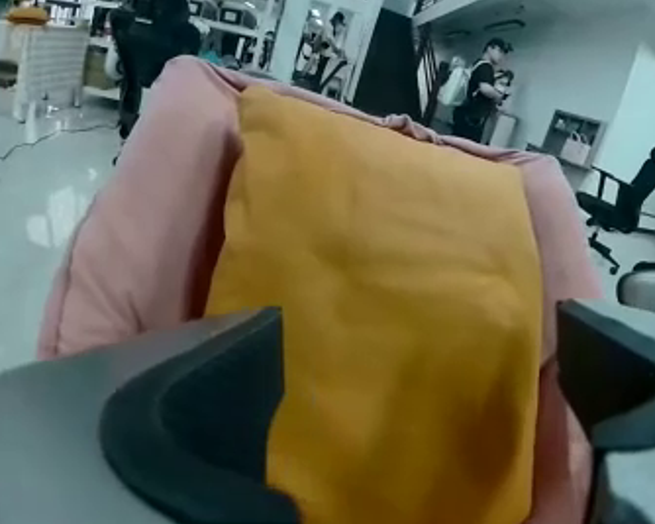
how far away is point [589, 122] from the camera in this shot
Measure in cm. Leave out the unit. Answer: 222.6
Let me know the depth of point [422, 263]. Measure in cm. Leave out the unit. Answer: 26.7
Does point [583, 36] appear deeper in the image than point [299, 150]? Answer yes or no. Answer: yes
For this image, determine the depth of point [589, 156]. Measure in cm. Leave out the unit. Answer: 230.8
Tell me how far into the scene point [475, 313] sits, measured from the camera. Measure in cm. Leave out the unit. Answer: 27.0
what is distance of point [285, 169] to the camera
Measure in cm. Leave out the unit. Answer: 25.5
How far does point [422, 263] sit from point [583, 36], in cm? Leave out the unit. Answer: 441.2
